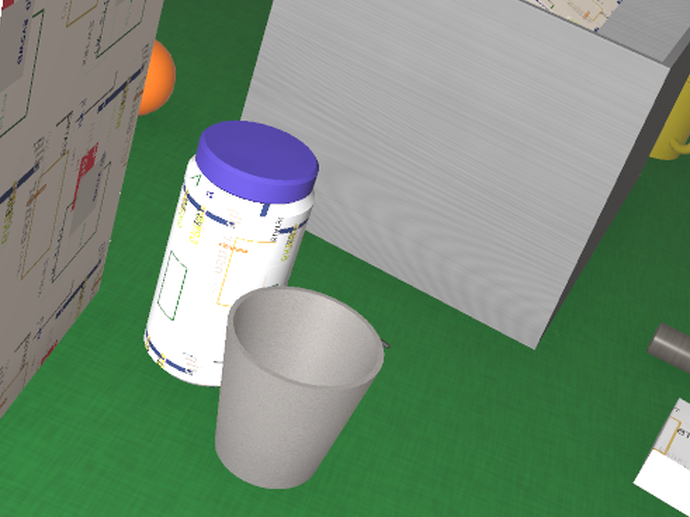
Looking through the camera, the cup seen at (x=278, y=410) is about 0.53 m away.
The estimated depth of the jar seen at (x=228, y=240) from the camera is 0.56 m.
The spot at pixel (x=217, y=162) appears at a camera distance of 0.55 m.
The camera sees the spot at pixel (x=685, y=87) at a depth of 1.08 m.
